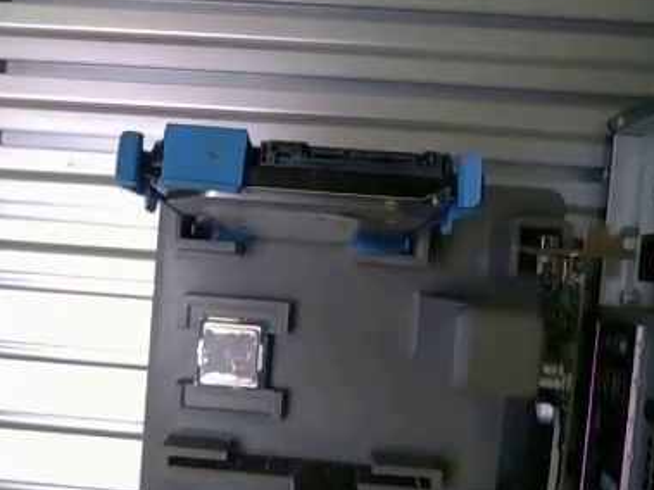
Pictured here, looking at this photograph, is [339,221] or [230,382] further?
[230,382]

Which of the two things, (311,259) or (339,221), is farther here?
(311,259)

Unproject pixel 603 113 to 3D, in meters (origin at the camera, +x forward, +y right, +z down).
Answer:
(0.380, 0.147, -0.070)

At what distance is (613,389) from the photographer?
339mm

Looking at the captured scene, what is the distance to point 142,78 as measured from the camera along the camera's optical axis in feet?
1.230

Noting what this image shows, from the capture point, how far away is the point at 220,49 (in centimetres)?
37.6

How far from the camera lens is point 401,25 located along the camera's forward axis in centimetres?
37.9

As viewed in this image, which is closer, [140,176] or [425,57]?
[140,176]

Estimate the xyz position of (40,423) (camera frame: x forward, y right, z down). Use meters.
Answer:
(0.366, -0.161, 0.100)

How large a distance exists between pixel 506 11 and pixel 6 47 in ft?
0.904

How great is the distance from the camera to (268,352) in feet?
1.188

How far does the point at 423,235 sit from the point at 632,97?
14.9cm

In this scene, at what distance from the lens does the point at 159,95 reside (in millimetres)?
374

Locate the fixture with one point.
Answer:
(325, 292)

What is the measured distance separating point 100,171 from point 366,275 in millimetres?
157

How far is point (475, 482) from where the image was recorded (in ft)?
1.191

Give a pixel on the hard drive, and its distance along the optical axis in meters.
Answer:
(299, 182), 0.220 meters

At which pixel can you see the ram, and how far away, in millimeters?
(566, 356), 295 millimeters

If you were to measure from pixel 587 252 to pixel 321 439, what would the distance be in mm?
177

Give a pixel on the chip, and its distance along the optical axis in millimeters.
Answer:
(230, 356), 350 millimeters

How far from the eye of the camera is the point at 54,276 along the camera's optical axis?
1.213ft
